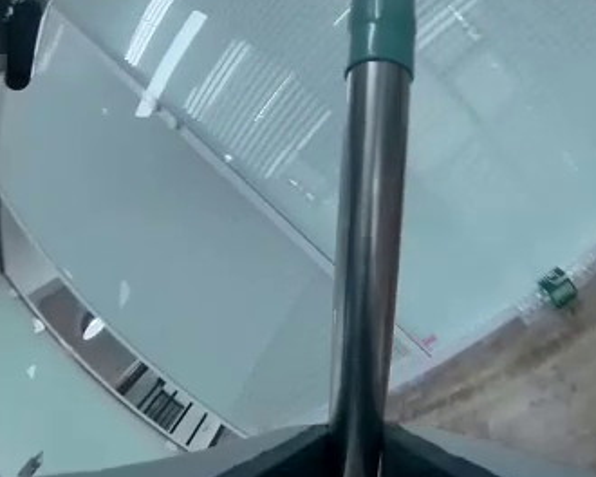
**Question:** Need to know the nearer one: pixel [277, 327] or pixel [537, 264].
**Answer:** Pixel [537, 264].

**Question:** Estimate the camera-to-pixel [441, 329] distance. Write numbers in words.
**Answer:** Seventy-three centimetres.

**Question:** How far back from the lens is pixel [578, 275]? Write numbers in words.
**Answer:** Fifty centimetres.

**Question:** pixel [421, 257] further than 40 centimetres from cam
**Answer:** Yes.

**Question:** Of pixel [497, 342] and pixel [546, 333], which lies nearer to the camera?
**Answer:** Pixel [546, 333].

